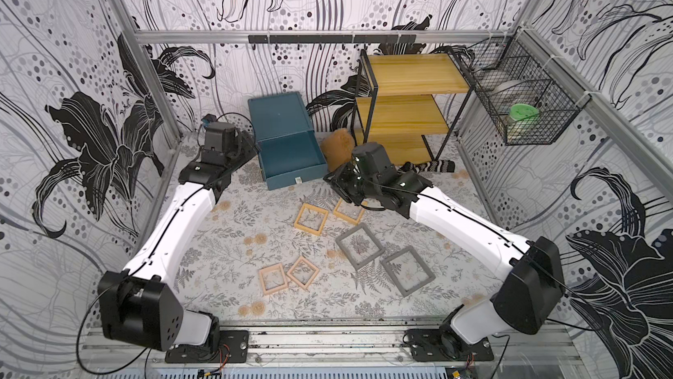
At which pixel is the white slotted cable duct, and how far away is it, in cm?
(157, 377), 71.8 cm
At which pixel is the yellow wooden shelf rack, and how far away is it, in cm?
(443, 75), 99.2 cm
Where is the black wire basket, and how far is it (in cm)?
(532, 98), 90.6 cm
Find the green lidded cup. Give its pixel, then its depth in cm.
(522, 118), 73.2 cm
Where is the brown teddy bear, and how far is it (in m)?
(341, 138), 1.037 m
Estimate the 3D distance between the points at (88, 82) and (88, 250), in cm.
43.4
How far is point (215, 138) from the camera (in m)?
0.59
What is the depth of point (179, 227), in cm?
48.0
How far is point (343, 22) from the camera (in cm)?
92.8
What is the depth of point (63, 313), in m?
0.71
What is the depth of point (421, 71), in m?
1.01
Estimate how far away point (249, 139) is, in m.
0.73
